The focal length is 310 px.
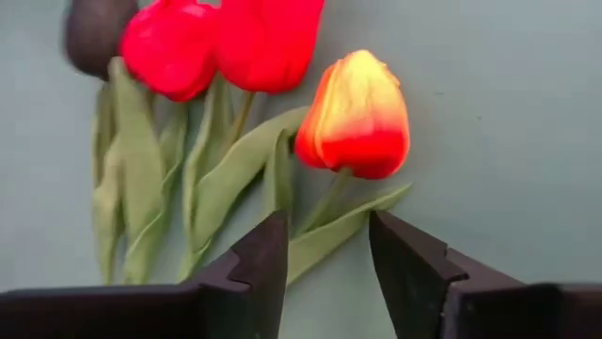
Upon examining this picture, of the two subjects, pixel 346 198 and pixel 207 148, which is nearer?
pixel 346 198

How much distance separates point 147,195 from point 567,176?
0.162 m

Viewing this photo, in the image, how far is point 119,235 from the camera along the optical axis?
166 mm

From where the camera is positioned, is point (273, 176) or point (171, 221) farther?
point (171, 221)

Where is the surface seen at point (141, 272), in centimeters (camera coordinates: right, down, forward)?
(-8.5, 5.3, 15.5)

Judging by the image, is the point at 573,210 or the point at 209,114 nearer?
the point at 573,210

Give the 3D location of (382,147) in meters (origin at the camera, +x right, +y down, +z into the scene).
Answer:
(0.021, -0.006, 0.087)

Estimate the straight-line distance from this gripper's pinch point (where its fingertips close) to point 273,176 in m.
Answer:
0.031

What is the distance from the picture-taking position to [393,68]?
0.360ft

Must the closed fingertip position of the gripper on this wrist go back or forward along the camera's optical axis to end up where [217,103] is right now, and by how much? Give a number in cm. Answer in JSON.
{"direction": "forward", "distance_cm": 2.4}

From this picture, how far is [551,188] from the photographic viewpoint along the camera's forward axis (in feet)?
0.302

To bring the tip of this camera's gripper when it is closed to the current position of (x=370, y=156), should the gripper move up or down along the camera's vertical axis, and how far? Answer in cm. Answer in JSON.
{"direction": "up", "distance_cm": 2.2}

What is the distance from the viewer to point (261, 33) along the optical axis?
101mm

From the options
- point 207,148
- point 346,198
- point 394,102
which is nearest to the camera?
point 394,102

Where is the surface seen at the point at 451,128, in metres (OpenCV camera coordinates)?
(0.049, -0.014, 0.103)

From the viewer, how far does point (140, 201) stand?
0.475 ft

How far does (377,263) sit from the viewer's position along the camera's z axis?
9.7 cm

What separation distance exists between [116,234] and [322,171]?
0.398ft

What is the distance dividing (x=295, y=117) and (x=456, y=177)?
2.36 inches

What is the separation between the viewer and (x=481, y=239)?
100 mm

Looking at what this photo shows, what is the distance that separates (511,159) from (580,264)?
0.036 metres

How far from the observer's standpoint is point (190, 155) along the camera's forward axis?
5.36 inches

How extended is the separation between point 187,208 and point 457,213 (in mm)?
109

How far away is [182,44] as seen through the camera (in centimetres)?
12.3

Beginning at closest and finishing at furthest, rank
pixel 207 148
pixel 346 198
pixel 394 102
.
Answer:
1. pixel 394 102
2. pixel 346 198
3. pixel 207 148

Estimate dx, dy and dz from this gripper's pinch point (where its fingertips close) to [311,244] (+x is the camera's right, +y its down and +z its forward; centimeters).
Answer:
(-0.9, 0.9, 0.3)

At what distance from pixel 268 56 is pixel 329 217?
0.060 m
